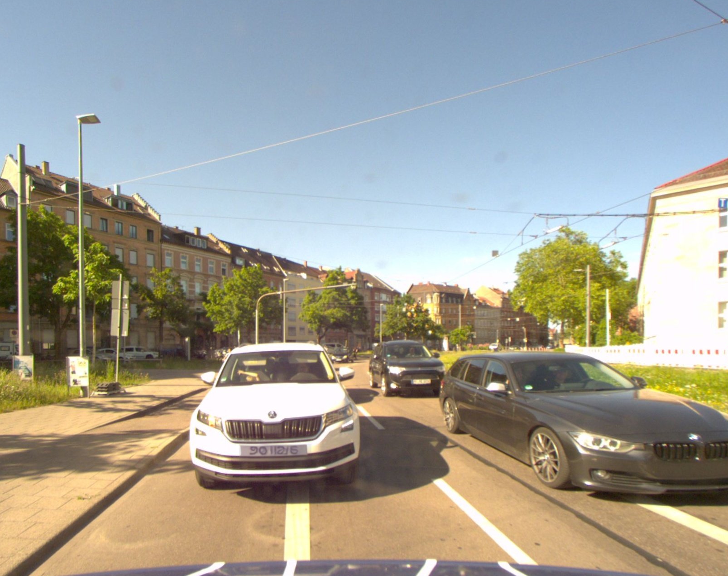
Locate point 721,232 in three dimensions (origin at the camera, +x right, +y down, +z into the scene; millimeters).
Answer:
(24035, -3367, 34268)

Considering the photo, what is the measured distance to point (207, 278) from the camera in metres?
60.3

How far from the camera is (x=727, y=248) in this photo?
3399 centimetres

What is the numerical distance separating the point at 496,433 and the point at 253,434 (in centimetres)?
334

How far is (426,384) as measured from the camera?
38.1ft

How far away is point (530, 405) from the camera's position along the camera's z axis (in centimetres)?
520

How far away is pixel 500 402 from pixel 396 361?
7.70 m

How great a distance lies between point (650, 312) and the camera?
45280mm

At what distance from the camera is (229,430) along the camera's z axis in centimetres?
367

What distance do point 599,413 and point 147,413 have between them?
9.60m

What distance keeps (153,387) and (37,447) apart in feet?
33.1

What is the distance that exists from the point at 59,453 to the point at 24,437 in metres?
1.63

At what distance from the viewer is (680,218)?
35420 millimetres

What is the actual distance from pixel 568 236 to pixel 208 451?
69.3m

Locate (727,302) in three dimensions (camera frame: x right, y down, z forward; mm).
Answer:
(24500, 1413, 33539)

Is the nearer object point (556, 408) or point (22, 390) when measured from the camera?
point (556, 408)

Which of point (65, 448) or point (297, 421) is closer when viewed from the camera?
point (297, 421)

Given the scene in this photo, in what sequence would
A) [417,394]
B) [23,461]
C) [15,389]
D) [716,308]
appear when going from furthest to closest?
[716,308] → [417,394] → [15,389] → [23,461]

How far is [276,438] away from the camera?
142 inches

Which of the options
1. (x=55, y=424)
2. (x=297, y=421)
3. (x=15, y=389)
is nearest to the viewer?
(x=297, y=421)

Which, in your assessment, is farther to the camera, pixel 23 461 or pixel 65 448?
pixel 65 448

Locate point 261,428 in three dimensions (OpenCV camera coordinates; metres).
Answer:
(-0.99, 1.34, 3.71)

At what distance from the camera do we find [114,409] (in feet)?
32.0
